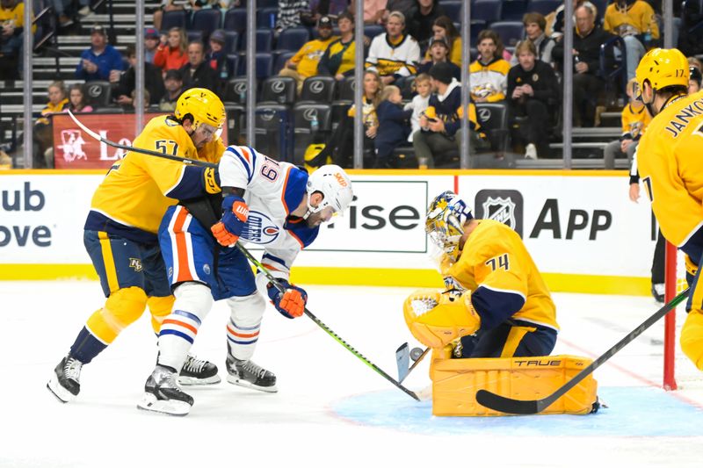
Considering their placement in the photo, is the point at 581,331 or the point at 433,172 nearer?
the point at 581,331

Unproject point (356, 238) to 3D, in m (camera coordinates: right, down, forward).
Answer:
(0.04, 0.03, 16.89)

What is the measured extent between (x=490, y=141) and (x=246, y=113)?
6.93ft

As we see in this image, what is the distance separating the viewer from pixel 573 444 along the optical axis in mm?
6965

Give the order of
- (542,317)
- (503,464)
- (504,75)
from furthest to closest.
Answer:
(504,75)
(542,317)
(503,464)

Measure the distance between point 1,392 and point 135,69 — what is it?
360 inches

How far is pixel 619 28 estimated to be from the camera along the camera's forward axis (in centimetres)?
1614

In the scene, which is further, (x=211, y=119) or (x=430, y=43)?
(x=430, y=43)

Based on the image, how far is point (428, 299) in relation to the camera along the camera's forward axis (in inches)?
296

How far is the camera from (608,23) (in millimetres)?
16219

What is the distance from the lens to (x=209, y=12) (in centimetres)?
1795

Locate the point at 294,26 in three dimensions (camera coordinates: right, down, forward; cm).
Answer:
(-46, -168, 1781)

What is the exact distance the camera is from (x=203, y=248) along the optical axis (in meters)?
8.16

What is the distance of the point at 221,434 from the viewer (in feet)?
24.0

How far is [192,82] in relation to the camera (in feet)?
58.1

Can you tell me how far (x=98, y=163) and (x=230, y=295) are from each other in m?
9.39

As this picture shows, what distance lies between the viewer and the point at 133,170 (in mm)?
8711

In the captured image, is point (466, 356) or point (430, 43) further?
point (430, 43)

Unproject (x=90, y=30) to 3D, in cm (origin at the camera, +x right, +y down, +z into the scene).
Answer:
(-217, -169, 1827)

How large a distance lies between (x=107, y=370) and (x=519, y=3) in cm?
788

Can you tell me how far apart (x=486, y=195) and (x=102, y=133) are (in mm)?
3446

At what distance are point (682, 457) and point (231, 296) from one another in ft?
8.17

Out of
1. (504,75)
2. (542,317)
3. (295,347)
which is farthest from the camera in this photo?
(504,75)
